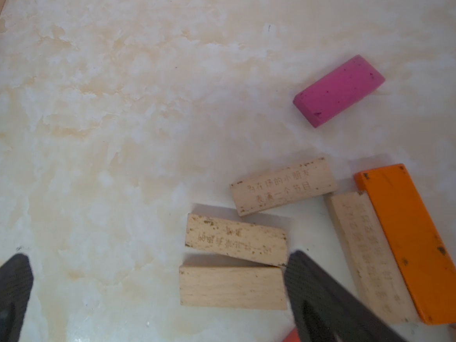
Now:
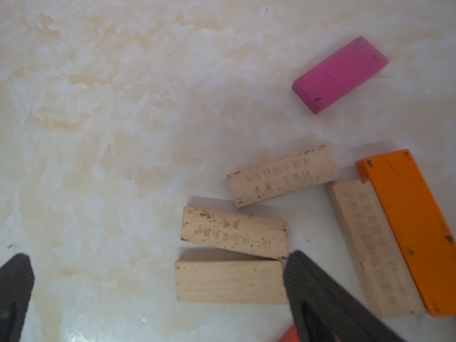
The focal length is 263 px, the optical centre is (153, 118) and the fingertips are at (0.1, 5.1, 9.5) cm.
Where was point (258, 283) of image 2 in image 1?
[259, 289]
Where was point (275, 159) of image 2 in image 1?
[276, 170]
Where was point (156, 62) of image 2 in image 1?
[163, 74]
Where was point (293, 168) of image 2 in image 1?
[293, 178]
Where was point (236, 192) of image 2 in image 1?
[239, 200]
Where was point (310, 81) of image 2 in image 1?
[310, 96]
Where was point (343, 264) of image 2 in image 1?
[341, 272]
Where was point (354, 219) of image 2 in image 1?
[351, 230]
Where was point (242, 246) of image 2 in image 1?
[244, 253]
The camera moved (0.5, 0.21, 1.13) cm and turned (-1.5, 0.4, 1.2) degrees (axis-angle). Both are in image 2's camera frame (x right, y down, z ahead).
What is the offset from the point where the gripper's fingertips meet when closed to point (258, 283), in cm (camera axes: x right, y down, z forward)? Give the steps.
Same point in image 1: (259, 289)
Lens distortion: small
With the camera's turn undone = (259, 289) rotated by (1.5, -0.4, -1.2) degrees = (259, 277)
Parallax in y = 277 - 283 = -6 px, too small to triangulate
Estimated depth ≈ 18.1 cm
Right of the camera ≈ 7.3 cm
Down from the camera ≈ 10.6 cm
From the fingertips = (right, down, depth) - fingertips = (7.3, 10.6, 18.1) - (0.1, 5.1, 9.5) = (7.2, 5.5, 8.6) cm
Would the fingertips close on that exact spot? no
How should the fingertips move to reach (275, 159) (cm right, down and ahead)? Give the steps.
Same point in image 1: (276, 170)
Lens distortion: small
With the camera's turn undone = (276, 170) rotated by (1.5, -0.4, -1.2) degrees = (274, 160)
Parallax in x = 274 - 275 = -1 px, too small to triangulate
Estimated depth ≈ 21.5 cm
Right of the camera ≈ 10.0 cm
Down from the camera ≈ 3.1 cm
From the fingertips = (right, down, depth) - fingertips = (10.0, 3.1, 21.5) - (0.1, 5.1, 9.5) = (9.9, -2.0, 12.0) cm
Would the fingertips close on that exact spot? no
